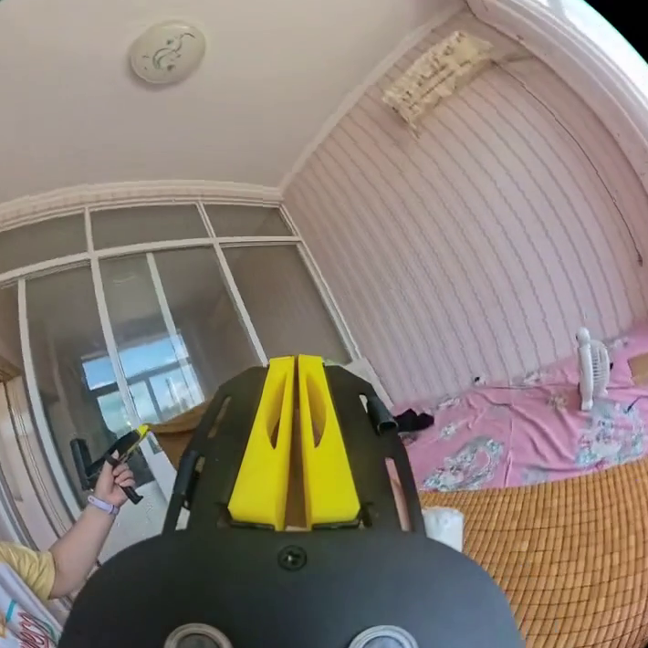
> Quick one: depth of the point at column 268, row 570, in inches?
1.4
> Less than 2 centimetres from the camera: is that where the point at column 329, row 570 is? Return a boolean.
false
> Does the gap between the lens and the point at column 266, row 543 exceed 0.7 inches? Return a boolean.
true
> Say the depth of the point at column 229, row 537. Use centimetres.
4.0
